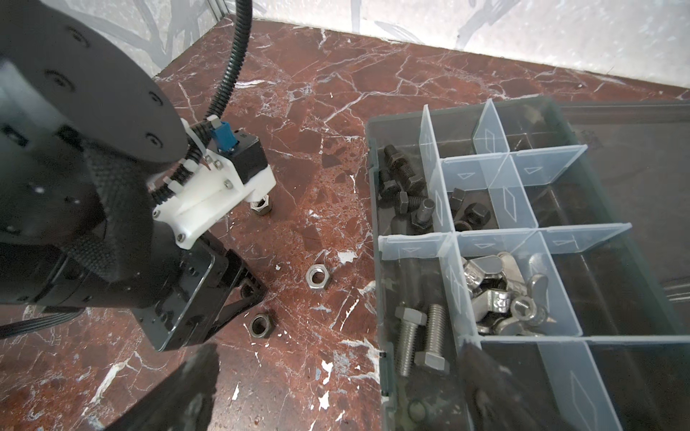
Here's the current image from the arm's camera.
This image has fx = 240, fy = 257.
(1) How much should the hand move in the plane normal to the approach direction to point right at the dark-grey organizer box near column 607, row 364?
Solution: right 21.4 centimetres / down 9.4 centimetres
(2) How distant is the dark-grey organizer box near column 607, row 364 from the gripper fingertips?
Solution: ~24.1 centimetres
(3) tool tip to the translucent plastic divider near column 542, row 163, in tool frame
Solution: right 20.4 centimetres / up 2.4 centimetres / forward 16.9 centimetres
